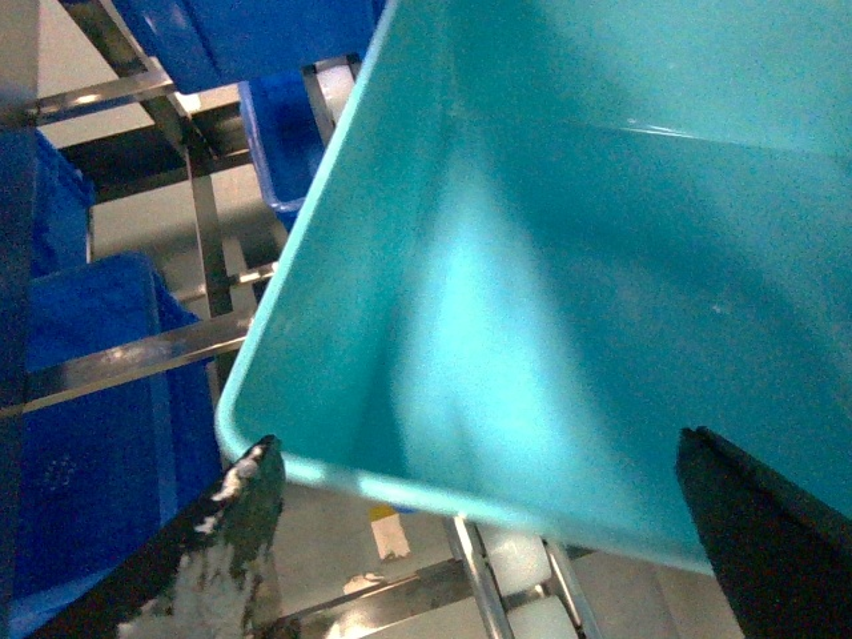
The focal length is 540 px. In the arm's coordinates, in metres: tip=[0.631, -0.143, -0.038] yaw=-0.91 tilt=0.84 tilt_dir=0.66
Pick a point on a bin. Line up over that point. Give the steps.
Bin: pixel (566, 252)
Where the gripper would land: (466, 475)
Error right in the picture ~ 0.050 m
Error up in the picture ~ 0.097 m
Picture right, in the arm's axes = (cos(yaw), sin(yaw)) = (cos(-0.91), sin(-0.91)) = (0.614, -0.790)
Picture up, in the arm's axes = (-sin(yaw), cos(yaw)) = (0.790, 0.614)
Move = error right * picture right + error up * picture up = 0.050 * (0.614, -0.790) + 0.097 * (0.790, 0.614) = (0.107, 0.020) m
Goal = tip + move = (0.631, -0.143) + (0.107, 0.020) = (0.738, -0.123) m
Length of the move = sqrt(0.107**2 + 0.020**2) = 0.109 m
Lined up before moving (within 0.02 m)? 0.109 >= 0.02, so no
